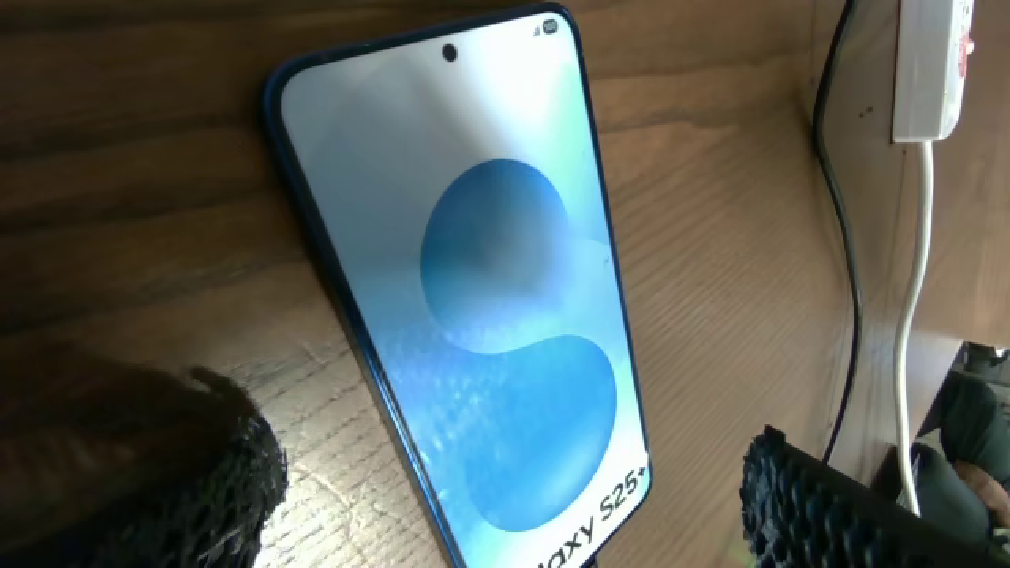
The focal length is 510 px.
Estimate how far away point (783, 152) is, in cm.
22.8
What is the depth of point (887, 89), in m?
0.31
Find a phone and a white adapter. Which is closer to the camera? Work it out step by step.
Phone: at (433, 134), depth ≈ 10.3 cm
White adapter: at (935, 22), depth ≈ 28.9 cm
Depths: 10.3 < 28.9
Answer: phone
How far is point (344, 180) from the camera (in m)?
0.09
